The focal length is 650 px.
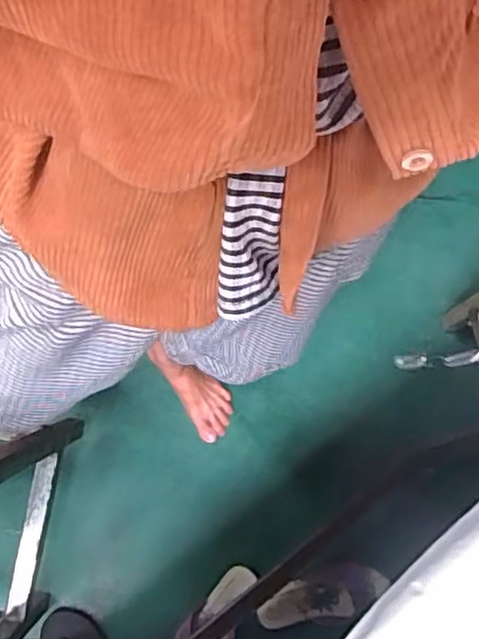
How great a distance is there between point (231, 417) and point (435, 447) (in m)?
0.356

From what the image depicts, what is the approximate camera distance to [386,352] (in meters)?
1.252

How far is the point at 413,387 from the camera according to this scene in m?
1.195

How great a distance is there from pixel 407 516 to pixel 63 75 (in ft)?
3.210

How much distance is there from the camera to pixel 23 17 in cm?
21.5

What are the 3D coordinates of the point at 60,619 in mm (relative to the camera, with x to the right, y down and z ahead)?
(-285, 475, 1065)

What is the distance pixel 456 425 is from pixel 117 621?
0.648 metres

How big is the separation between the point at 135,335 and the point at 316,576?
70.7 centimetres

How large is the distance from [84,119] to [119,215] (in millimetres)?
57

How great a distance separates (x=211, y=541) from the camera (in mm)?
1136

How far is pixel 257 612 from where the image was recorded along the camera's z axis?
1.070 meters

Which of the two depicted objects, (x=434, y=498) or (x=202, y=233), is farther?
(x=434, y=498)

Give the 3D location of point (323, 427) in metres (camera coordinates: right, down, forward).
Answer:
(0.151, 0.194, 1.198)

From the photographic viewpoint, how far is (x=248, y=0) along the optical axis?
0.162m

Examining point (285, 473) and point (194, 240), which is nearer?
point (194, 240)

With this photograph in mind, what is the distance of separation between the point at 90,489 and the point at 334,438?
0.435m

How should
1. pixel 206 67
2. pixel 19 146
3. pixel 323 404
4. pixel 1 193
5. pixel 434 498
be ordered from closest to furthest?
pixel 206 67, pixel 19 146, pixel 1 193, pixel 434 498, pixel 323 404

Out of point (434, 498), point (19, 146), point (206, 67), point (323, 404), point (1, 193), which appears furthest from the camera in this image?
point (323, 404)

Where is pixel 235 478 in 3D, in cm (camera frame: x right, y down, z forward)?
(-0.8, 27.9, 116.8)

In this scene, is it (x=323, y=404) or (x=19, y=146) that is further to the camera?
(x=323, y=404)

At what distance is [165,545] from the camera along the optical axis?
3.708ft

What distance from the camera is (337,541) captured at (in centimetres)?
108.9

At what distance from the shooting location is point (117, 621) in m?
1.085
